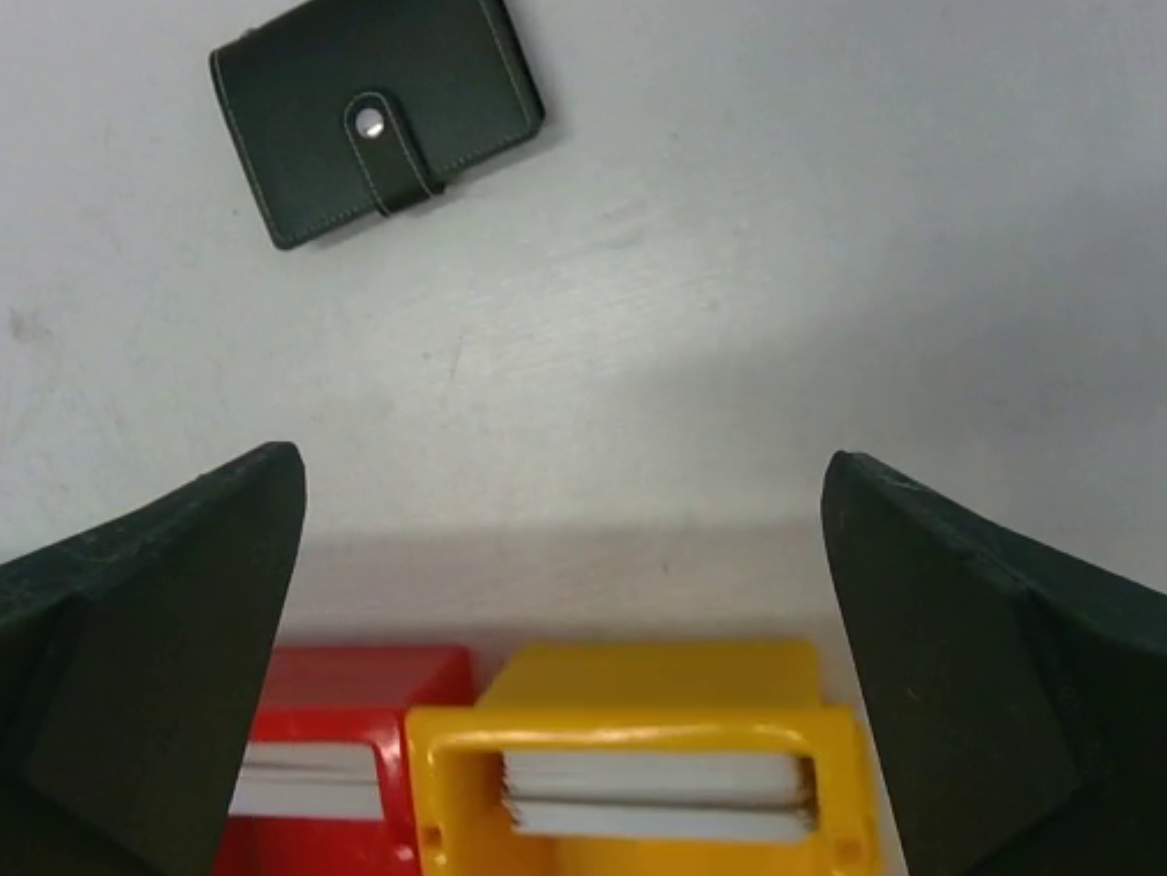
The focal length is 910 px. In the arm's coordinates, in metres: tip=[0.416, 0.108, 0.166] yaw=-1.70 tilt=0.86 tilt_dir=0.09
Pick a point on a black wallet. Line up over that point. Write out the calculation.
Black wallet: pixel (377, 91)
Where the gripper would land: (687, 388)
Error right in the image: about -0.099 m
Error up in the image: about 0.097 m
Image right, in the arm's axes = (cos(yaw), sin(yaw)) = (cos(-1.70), sin(-1.70)) = (-0.129, -0.992)
Image up, in the arm's axes = (-sin(yaw), cos(yaw)) = (0.992, -0.129)
Move = error right * image right + error up * image up = -0.099 * (-0.129, -0.992) + 0.097 * (0.992, -0.129) = (0.109, 0.086) m
Goal = tip + move = (0.416, 0.108) + (0.109, 0.086) = (0.525, 0.194) m
Length of the move = sqrt(0.109^2 + 0.086^2) = 0.139 m
Lined up to begin with (within 0.02 m)? 0.139 >= 0.02, so no
